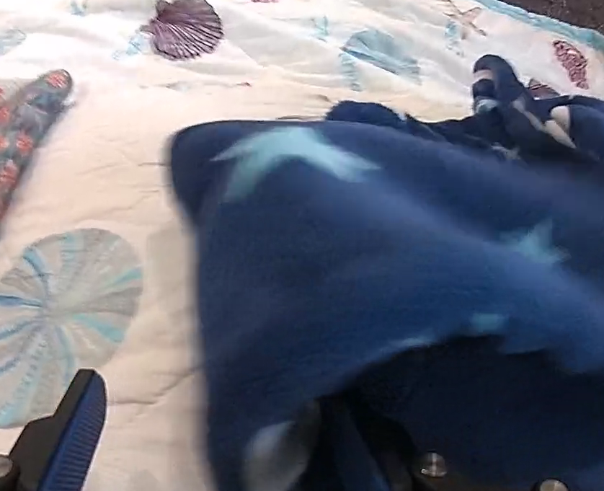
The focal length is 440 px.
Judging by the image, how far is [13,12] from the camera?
505 mm

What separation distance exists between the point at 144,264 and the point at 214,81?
337 millimetres

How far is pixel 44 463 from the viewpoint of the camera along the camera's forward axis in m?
0.065

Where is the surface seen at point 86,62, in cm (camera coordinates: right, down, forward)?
(-24.9, -22.8, 45.8)

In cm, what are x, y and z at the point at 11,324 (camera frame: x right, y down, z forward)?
(-13.1, 3.6, 16.9)

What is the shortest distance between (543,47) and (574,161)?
58.9 centimetres

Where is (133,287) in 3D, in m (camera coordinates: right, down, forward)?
(-0.070, 0.017, 0.175)

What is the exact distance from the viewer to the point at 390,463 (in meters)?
0.079

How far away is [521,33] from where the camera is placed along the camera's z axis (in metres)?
0.625

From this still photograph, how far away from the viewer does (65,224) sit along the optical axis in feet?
0.704

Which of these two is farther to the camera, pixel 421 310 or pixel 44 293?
pixel 44 293

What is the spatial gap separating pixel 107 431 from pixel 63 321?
62 mm

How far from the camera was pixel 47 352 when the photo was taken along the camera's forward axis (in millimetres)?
154

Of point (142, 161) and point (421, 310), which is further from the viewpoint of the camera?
point (142, 161)

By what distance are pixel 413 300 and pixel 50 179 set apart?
25.2cm

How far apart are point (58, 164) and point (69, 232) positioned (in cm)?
8.1

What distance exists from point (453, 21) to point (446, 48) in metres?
0.070

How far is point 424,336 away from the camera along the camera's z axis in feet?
0.269

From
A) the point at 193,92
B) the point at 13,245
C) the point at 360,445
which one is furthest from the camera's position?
the point at 193,92

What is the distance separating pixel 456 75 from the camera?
544 millimetres

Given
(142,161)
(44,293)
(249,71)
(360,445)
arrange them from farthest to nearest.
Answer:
1. (249,71)
2. (142,161)
3. (44,293)
4. (360,445)

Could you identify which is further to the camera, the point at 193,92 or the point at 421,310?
the point at 193,92

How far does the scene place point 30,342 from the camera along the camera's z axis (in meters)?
0.159
